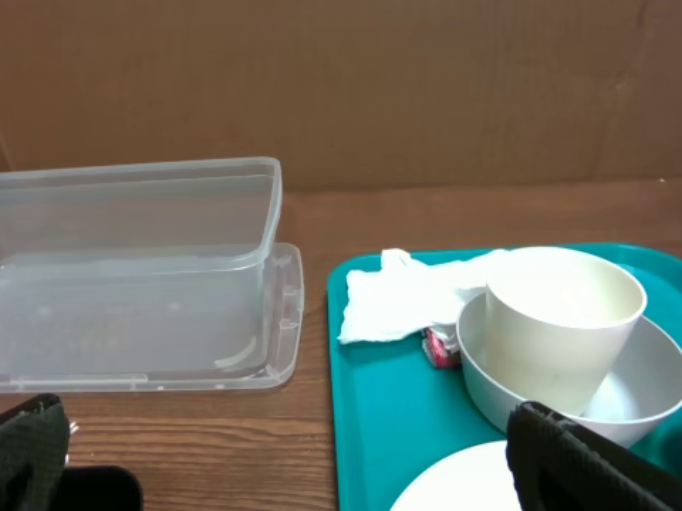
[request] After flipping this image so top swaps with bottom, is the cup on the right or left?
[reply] Right
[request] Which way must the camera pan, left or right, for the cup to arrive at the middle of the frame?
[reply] Right
